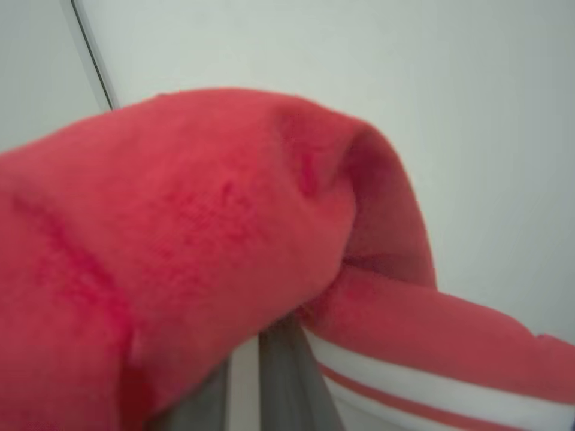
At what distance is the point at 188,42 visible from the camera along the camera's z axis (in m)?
0.545

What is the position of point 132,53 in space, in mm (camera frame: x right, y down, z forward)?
(-329, -346, 608)

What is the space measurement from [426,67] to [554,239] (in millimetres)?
283

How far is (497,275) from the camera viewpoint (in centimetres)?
44.7

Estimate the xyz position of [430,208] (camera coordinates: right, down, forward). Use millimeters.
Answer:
(214, -11, 459)

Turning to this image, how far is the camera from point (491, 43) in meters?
0.369

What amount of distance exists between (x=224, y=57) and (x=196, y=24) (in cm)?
8.1

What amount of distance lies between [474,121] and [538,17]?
0.121 m

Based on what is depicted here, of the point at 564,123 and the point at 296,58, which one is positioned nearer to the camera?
the point at 564,123

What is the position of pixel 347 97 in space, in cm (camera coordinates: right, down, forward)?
(9.0, -17.6, 46.0)

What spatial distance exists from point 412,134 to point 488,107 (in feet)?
0.295

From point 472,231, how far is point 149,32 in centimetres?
68.1

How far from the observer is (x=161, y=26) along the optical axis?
556mm

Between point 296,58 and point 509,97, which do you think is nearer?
point 509,97

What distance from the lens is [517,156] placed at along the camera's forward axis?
0.394m

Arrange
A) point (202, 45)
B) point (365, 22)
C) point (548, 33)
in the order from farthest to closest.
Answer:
point (202, 45) → point (365, 22) → point (548, 33)

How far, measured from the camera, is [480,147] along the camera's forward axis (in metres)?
0.410

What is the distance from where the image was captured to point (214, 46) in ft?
1.724

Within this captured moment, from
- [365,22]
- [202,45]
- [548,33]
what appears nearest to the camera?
[548,33]

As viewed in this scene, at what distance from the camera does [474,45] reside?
0.377 meters

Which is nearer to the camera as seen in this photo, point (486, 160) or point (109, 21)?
point (486, 160)

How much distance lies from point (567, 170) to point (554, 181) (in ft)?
0.056

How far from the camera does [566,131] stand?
0.365m
